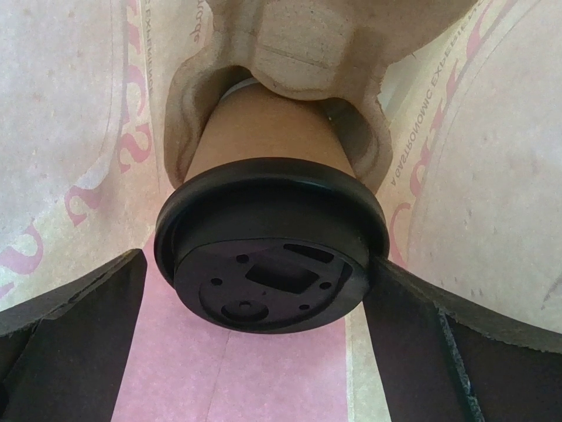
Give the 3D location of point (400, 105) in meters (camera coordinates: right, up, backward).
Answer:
(0.059, 0.053, -0.195)

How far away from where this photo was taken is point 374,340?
0.438 ft

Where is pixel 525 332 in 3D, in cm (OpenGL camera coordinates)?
(4.9, -2.5, -8.0)

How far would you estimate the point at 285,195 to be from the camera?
0.414 ft

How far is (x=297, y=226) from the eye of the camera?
0.12m

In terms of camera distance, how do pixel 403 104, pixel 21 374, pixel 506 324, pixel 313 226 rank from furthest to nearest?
pixel 403 104, pixel 313 226, pixel 506 324, pixel 21 374

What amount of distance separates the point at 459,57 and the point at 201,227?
0.457 feet

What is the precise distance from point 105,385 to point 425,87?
0.18 meters

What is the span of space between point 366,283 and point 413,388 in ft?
0.13

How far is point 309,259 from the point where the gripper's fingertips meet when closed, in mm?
31

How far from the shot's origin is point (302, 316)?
153 millimetres

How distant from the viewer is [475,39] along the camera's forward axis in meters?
0.17

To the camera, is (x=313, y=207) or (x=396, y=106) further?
(x=396, y=106)

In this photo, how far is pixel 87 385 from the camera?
0.310 feet

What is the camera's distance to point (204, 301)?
0.14 m

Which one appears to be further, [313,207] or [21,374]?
[313,207]

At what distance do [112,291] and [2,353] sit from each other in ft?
0.16

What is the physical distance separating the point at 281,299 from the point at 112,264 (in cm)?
6.2

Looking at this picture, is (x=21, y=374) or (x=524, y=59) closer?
(x=21, y=374)

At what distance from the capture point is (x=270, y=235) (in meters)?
0.12

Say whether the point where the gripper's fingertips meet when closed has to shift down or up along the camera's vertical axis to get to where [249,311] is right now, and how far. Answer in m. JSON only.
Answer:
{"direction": "down", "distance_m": 0.019}

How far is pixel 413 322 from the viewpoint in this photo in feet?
0.34

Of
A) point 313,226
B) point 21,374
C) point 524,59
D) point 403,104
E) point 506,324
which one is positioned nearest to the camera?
point 21,374

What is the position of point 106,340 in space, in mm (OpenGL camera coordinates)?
(-51, -38, -106)

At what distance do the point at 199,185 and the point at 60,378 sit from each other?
0.224 ft

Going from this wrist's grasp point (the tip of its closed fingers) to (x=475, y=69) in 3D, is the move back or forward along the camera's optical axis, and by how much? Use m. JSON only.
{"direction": "forward", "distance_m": 0.028}

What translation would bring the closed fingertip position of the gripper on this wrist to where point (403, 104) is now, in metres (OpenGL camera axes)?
(0.071, 0.074, -0.046)
